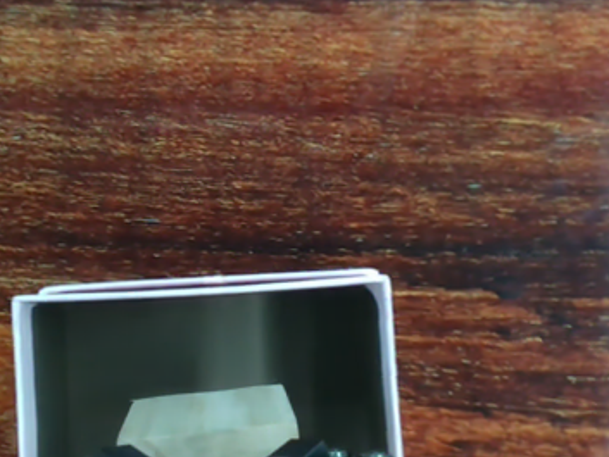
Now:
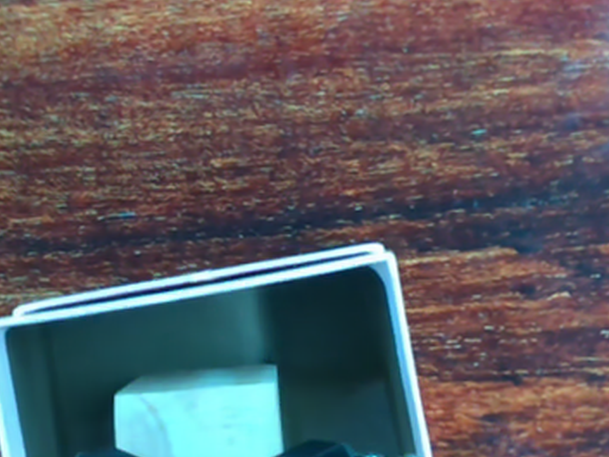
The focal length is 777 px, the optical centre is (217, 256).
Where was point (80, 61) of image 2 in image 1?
[128, 83]
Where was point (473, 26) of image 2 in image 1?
[478, 94]
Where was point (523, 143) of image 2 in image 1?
[513, 201]
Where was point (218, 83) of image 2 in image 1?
[247, 116]
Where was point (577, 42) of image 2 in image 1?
[569, 118]
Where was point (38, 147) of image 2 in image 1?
[81, 152]
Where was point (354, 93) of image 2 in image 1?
[366, 139]
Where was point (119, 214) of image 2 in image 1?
[145, 220]
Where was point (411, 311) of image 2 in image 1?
[396, 336]
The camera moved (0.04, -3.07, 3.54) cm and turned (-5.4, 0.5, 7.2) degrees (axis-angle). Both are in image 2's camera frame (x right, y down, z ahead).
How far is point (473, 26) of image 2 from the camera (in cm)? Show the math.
In image 1: (478, 94)
Lens distortion: small
With the camera's turn undone = (478, 94) rotated by (5.4, -0.5, -7.2) degrees = (450, -16)
Parallax in y = -16 − 26 = -42 px
Pixels from centre = -16 − 256 = -272 px
Depth = (focal length × move down − pixels from centre × move ahead) ÷ parallax = (777 × (-3.07) − (-272) × 3.54) ÷ (-42) = (-2385.39 − (-962.88)) ÷ (-42) = -1422.51 ÷ (-42) = 33.9 cm
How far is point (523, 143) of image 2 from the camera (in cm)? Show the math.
In image 1: (513, 201)
Lens distortion: small
With the camera's turn undone = (513, 201) rotated by (5.4, -0.5, -7.2) degrees = (495, 90)
Parallax in y = 90 − 143 = -53 px
Pixels from centre = 90 − 256 = -166 px
Depth = (focal length × move down − pixels from centre × move ahead) ÷ parallax = (777 × (-3.07) − (-166) × 3.54) ÷ (-53) = (-2385.39 − (-587.64)) ÷ (-53) = -1797.75 ÷ (-53) = 33.9 cm
